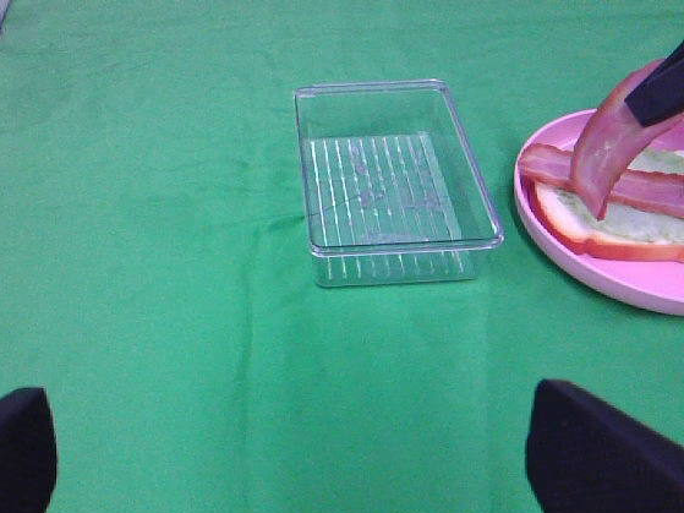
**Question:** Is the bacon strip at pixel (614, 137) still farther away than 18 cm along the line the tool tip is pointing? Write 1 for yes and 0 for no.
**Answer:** 1

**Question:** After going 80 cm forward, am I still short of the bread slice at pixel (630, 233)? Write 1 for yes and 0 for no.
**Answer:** 0

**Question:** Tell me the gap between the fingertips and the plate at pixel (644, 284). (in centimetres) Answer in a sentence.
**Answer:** The plate at pixel (644, 284) is 40.8 cm away.

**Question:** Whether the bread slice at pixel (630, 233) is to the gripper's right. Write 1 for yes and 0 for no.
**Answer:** 1

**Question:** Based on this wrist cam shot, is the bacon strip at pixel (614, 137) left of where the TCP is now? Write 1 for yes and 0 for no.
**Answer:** 0

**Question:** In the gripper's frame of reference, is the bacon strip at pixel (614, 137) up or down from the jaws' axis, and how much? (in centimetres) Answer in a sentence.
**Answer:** Moving 0.8 cm up aligns it.

